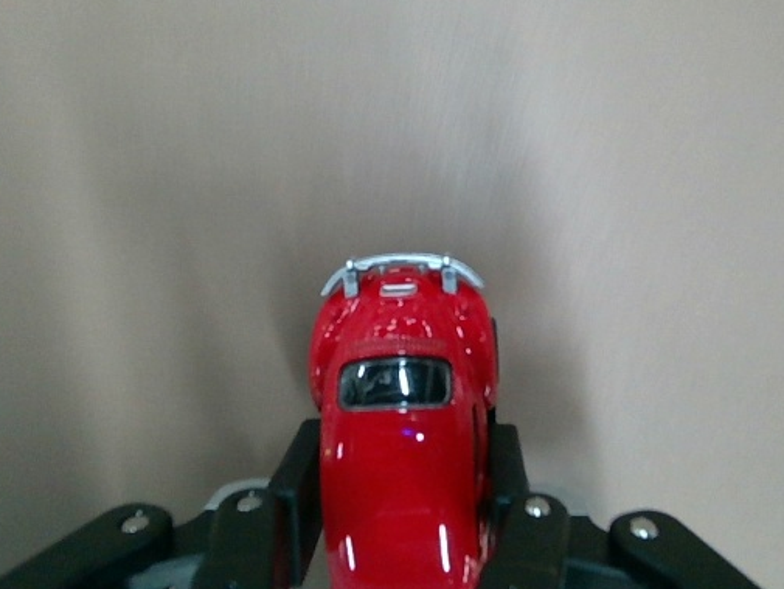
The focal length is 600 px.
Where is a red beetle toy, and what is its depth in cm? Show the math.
Location: (405, 339)
Edges: (322, 432), (486, 432)
Size in the image = 486 - 322 = 164 px
Real size ~ 3.7 cm
Depth = focal length * real size / size in the image = 600 * 3.7 / 164 = 13.5 cm
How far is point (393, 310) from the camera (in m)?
0.144
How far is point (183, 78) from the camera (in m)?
0.175
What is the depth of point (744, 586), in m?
0.093
